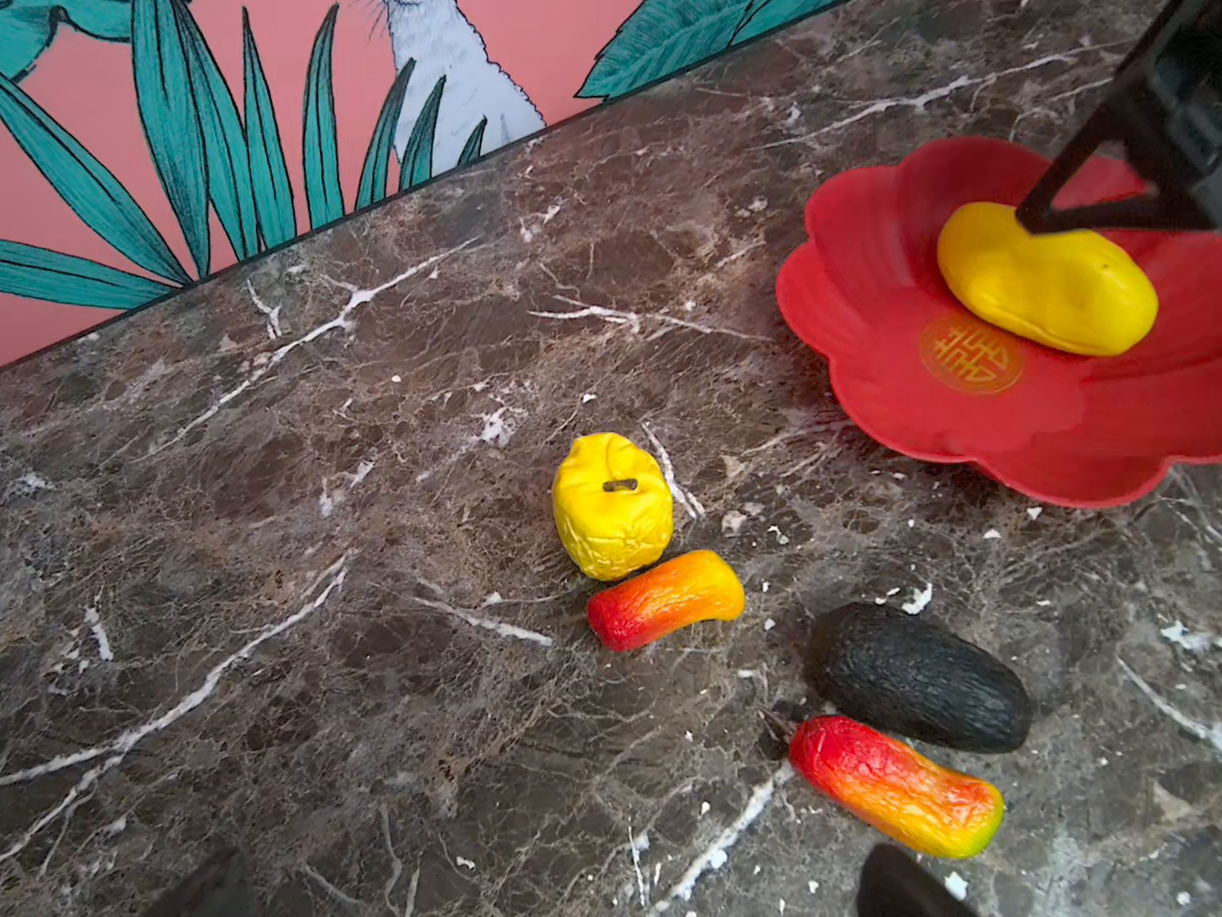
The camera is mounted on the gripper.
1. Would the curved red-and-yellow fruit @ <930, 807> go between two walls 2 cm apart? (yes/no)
no
